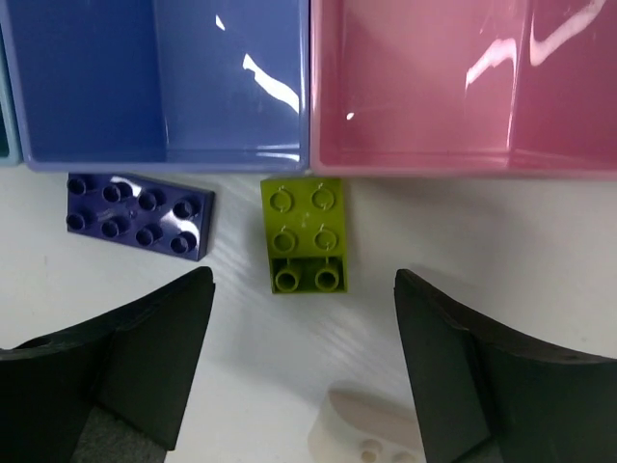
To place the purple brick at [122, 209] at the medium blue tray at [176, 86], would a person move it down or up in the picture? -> Up
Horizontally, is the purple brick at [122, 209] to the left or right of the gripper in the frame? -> Left
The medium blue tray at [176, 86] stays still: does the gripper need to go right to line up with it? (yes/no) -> No
